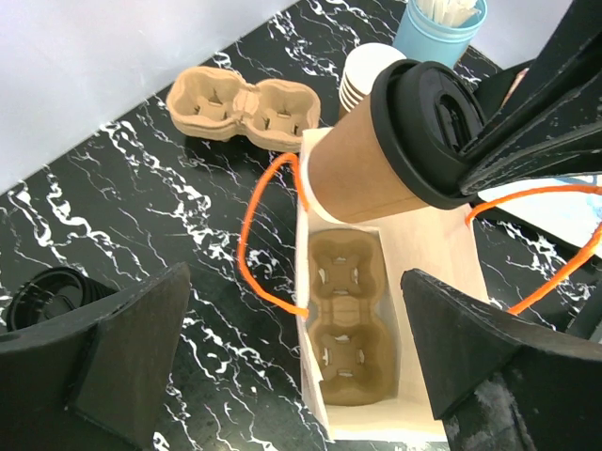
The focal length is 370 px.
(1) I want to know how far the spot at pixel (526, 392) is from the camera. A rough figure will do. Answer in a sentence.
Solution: The depth of the spot at pixel (526, 392) is 7 centimeters.
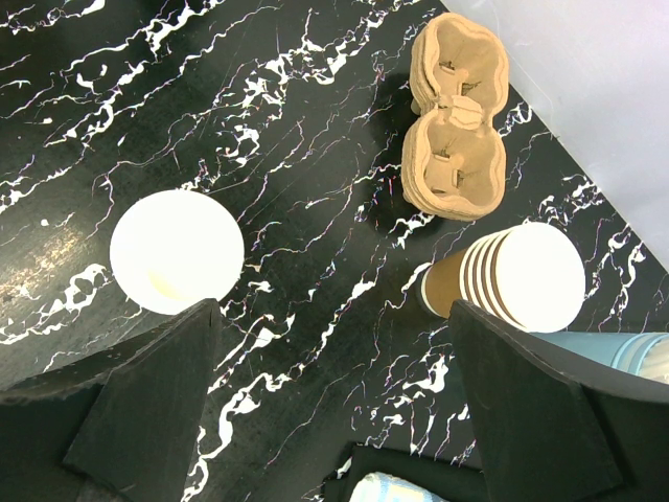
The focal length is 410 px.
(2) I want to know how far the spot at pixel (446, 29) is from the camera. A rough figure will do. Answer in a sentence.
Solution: The depth of the spot at pixel (446, 29) is 43 centimeters.
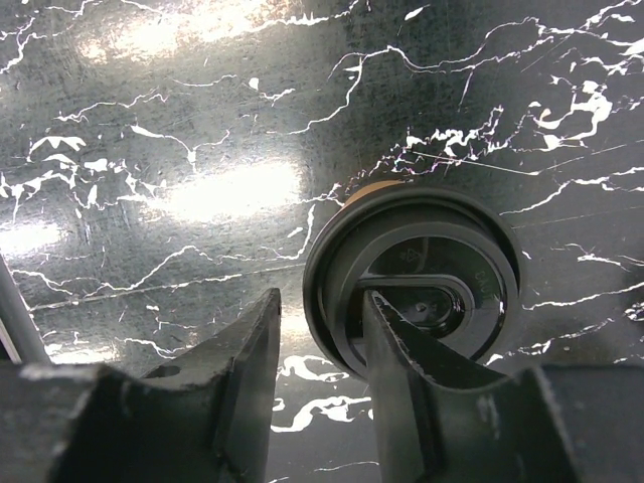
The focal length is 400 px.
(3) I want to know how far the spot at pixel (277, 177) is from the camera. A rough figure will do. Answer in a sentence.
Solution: The depth of the spot at pixel (277, 177) is 24 centimeters.
